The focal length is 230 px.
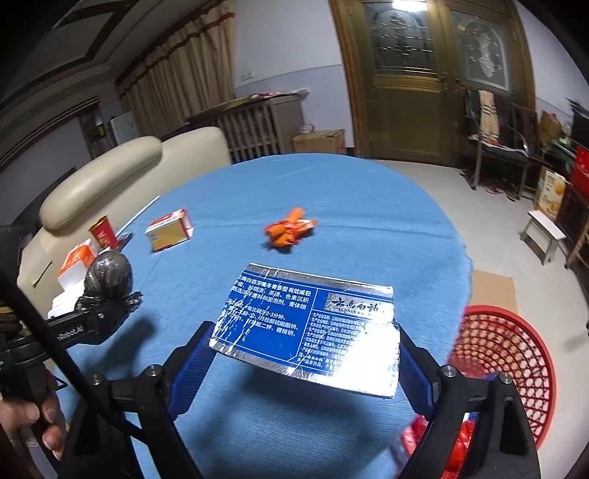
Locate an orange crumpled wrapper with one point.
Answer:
(291, 230)

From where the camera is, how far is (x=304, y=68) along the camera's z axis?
1.823m

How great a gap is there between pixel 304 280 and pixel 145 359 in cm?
22.6

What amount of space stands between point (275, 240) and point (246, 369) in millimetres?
176

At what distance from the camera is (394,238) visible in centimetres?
28.5

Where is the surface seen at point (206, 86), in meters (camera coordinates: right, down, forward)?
(-1.249, -2.360, 2.219)

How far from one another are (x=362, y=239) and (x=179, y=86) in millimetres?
3682

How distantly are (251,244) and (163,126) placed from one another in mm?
3984

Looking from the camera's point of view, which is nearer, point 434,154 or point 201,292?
point 201,292

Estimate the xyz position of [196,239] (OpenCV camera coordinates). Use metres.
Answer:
(-0.184, -0.037, 0.380)

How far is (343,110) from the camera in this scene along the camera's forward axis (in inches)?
81.04

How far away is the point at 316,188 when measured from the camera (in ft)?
1.463

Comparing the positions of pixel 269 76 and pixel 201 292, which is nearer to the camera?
pixel 201 292

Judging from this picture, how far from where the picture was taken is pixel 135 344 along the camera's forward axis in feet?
0.717

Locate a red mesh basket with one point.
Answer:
[512, 354]

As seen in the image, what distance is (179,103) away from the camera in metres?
2.486

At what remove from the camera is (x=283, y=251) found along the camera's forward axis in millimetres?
306

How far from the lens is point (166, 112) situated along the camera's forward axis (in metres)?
2.625
